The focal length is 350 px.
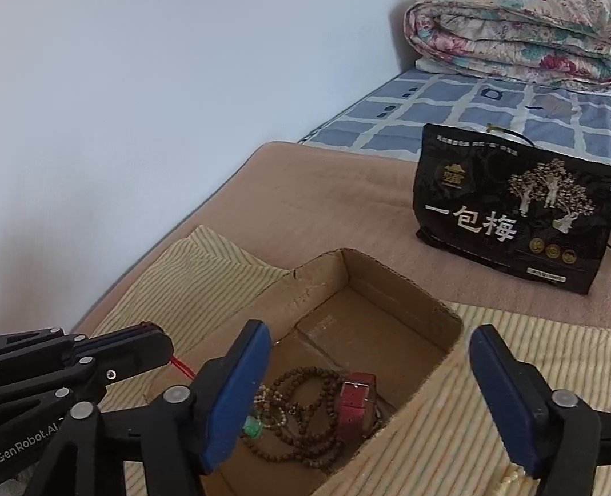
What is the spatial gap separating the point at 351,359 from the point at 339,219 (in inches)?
9.19

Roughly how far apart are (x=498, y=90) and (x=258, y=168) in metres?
0.703

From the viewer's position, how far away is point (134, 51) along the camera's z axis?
44.1cm

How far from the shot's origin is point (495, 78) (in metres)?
0.870

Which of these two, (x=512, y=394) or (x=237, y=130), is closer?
(x=512, y=394)

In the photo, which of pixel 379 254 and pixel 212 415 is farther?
pixel 379 254

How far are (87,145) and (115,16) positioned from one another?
0.199 m

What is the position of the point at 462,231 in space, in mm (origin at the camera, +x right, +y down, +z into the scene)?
(182, -18, 380)

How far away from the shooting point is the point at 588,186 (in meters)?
0.258

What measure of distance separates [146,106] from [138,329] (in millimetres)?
457

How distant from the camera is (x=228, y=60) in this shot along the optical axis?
58.4cm

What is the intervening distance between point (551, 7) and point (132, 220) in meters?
1.113

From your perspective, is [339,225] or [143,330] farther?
[339,225]

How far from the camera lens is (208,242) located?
0.533 m

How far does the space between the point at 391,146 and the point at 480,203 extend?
33.9 cm

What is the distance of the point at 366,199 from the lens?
53.0 centimetres

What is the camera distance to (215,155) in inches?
25.14

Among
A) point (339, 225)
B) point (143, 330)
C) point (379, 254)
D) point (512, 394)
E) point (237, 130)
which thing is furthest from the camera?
point (237, 130)

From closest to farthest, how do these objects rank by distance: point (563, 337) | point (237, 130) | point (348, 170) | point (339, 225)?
point (563, 337) → point (339, 225) → point (348, 170) → point (237, 130)

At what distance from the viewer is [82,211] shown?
1.527ft

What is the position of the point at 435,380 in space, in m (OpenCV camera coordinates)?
(0.104, 0.111, 0.262)

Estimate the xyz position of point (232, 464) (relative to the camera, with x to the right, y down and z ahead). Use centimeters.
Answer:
(-7.6, 19.8, 27.7)

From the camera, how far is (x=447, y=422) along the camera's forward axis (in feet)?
0.859
